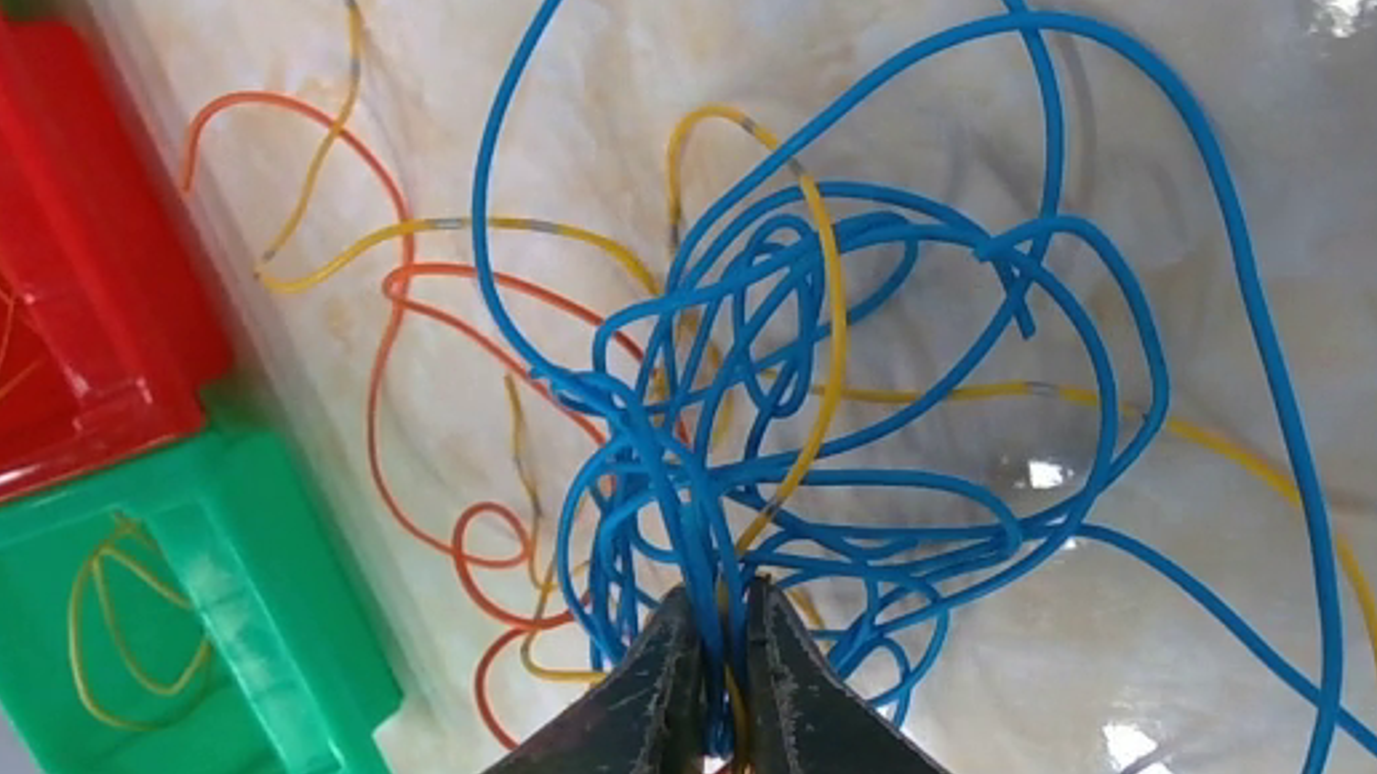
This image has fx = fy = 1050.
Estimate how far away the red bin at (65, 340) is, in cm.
27.2
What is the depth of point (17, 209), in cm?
25.4
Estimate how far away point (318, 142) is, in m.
0.23
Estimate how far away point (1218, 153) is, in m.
0.12
